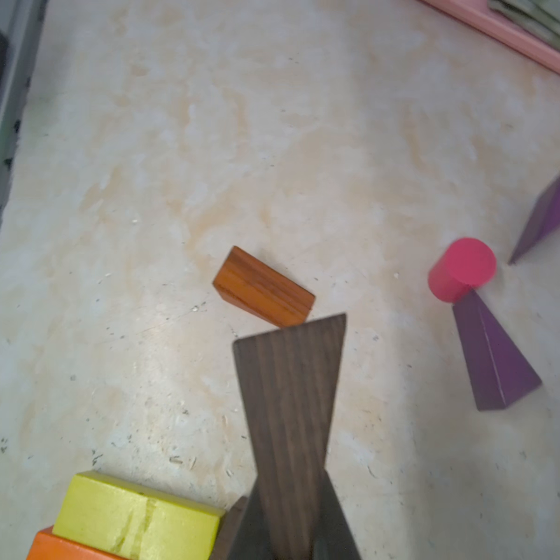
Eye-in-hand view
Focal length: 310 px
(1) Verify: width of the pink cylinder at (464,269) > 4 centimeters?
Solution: no
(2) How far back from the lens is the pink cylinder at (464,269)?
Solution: I'd estimate 7.3 inches.
